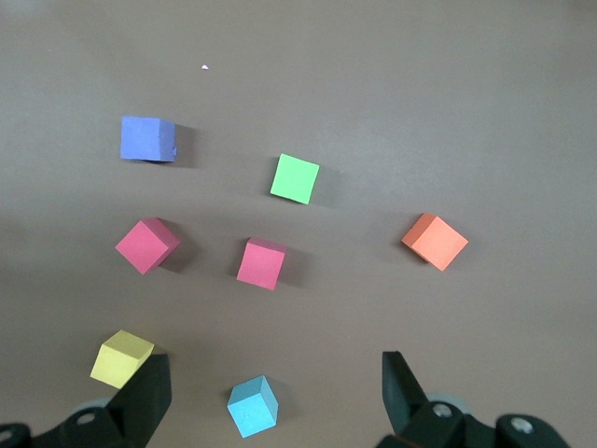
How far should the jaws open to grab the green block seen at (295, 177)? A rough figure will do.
roughly 0.06 m
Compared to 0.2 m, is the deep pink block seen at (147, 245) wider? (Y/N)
N
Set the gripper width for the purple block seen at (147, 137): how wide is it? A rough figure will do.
roughly 0.08 m
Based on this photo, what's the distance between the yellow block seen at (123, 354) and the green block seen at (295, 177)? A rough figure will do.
roughly 0.38 m
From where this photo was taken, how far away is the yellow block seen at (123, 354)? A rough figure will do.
roughly 0.56 m
